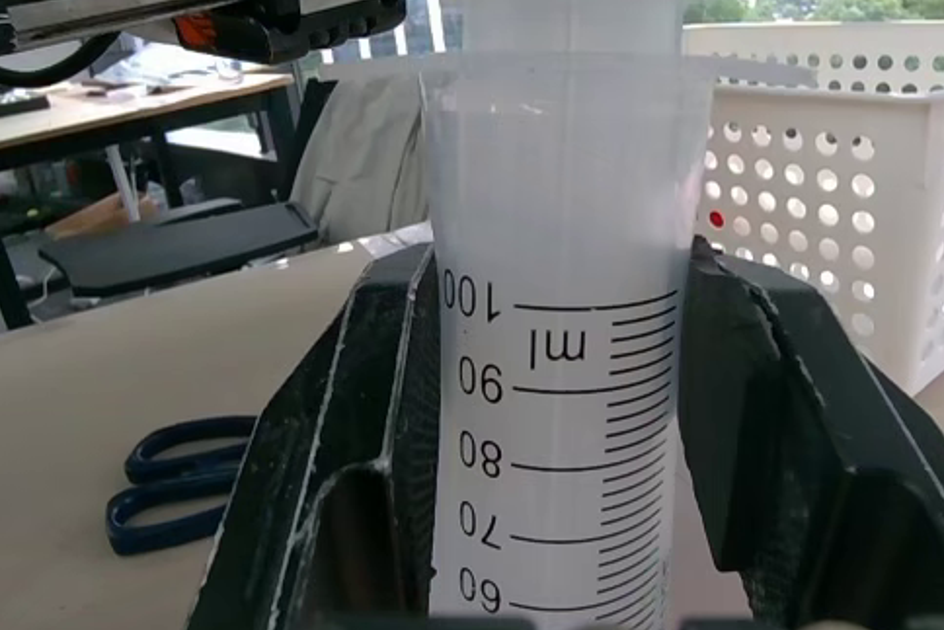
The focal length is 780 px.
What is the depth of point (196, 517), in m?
0.27
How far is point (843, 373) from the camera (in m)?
0.07
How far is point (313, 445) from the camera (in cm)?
6.3
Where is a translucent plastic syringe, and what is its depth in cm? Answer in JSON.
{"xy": [568, 118], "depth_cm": 8.3}
